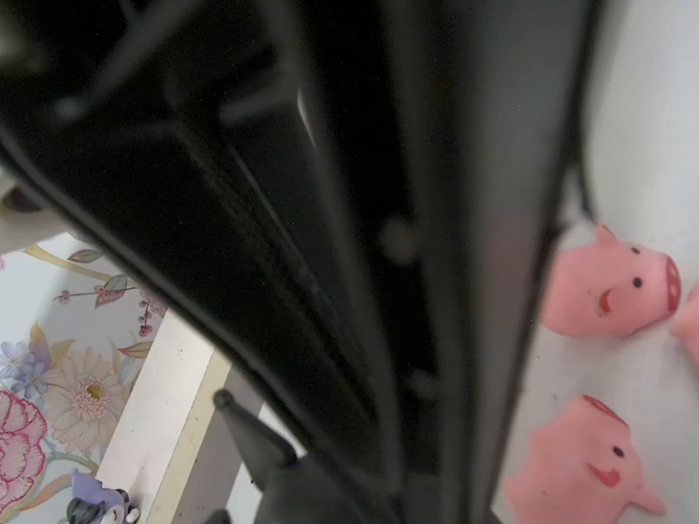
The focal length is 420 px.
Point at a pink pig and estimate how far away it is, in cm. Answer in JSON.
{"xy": [578, 479], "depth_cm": 11.9}
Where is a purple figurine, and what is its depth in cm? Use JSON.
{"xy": [100, 513], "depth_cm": 25.9}
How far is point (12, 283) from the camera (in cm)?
59.1
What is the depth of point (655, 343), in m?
0.14
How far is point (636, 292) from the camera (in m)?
0.13
